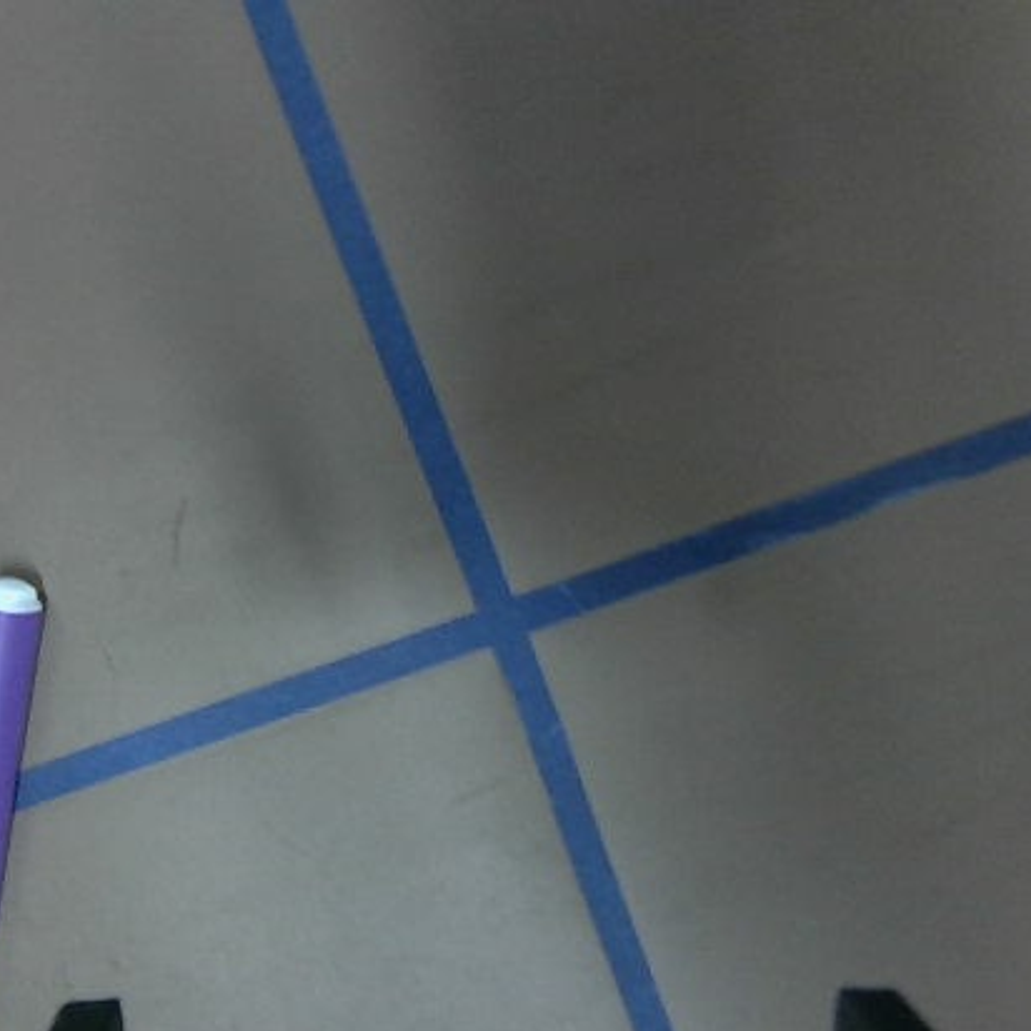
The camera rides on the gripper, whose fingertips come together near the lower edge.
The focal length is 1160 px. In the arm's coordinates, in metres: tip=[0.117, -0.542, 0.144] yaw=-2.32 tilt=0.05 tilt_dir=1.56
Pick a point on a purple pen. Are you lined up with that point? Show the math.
Purple pen: at (11, 606)
Going straight down, the gripper lands at: (452, 744)
Gap right in the image ≈ -0.111 m
Gap up in the image ≈ 0.040 m
Image right, in the arm's axes = (cos(yaw), sin(yaw)) = (cos(-2.32), sin(-2.32)) = (-0.681, -0.732)
Image up, in the arm's axes = (-sin(yaw), cos(yaw)) = (0.732, -0.681)
Move = gap right × image right + gap up × image up = -0.111 × (-0.681, -0.732) + 0.040 × (0.732, -0.681) = (0.105, 0.054) m
Goal = tip + move = (0.117, -0.542) + (0.105, 0.054) = (0.222, -0.488) m
Length of the move = √(0.105² + 0.054²) = 0.118 m
Lined up (within 0.02 m)? 0.118 ≥ 0.02, so no
